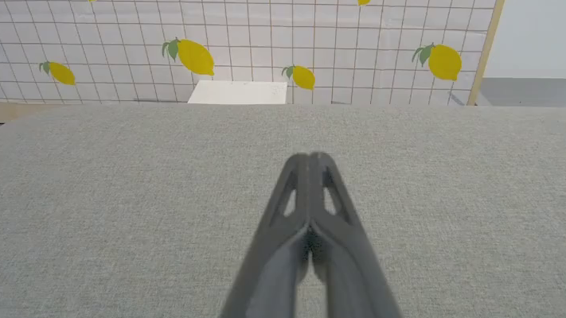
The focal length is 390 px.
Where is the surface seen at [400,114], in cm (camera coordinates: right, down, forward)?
(12.5, -4.9, 41.4)

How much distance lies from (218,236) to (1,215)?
177mm

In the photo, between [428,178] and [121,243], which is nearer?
[121,243]

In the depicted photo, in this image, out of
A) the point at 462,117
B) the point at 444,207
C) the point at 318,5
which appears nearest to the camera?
the point at 444,207

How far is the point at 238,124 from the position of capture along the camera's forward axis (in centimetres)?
40.1

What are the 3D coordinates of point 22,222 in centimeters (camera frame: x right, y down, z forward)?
(-19.8, 4.8, 30.1)

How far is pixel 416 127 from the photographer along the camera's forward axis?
0.39 metres

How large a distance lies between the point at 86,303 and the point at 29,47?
884 mm

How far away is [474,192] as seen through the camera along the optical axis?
0.31m

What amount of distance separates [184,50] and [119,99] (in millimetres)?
229

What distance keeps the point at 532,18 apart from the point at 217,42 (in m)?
0.80

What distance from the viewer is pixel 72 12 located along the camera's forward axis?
2.778ft

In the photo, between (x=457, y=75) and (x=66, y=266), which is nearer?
(x=66, y=266)

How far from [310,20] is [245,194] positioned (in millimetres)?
621

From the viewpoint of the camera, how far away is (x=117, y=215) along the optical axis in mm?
300

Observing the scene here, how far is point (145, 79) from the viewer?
0.94 meters

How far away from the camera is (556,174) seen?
1.067ft

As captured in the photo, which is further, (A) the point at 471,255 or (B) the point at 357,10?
(B) the point at 357,10

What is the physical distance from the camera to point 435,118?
40.5cm

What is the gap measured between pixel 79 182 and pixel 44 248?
0.07m

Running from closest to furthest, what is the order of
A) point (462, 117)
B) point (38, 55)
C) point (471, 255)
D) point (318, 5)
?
1. point (471, 255)
2. point (462, 117)
3. point (318, 5)
4. point (38, 55)

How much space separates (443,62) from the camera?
870 mm

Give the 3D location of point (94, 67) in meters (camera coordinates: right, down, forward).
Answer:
(-0.451, -0.219, 0.930)
